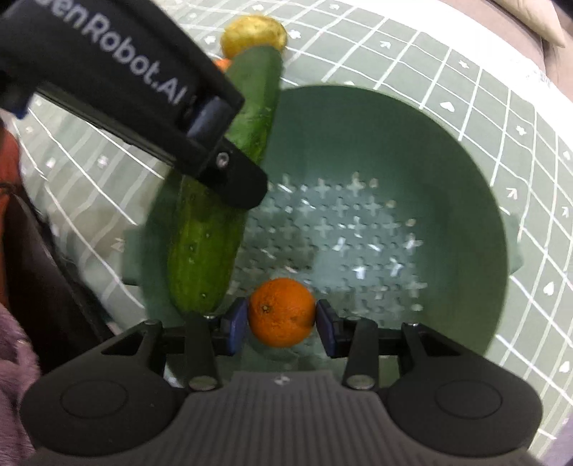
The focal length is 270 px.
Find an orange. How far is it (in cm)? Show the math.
Pixel: (282, 312)
Endpoints: (281, 277), (281, 347)
Size in the image = 347 - 277 = 70 px
True size ≈ 3.8 cm
Depth = focal length · true size / size in the image = 270 · 3.8 / 70 = 14.7 cm
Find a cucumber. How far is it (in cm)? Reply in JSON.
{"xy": [211, 222], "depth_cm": 11.3}
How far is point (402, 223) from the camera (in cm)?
18.9
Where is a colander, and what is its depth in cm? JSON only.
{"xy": [447, 150], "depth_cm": 12.5}
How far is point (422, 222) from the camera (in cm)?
17.2
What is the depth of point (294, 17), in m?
0.26
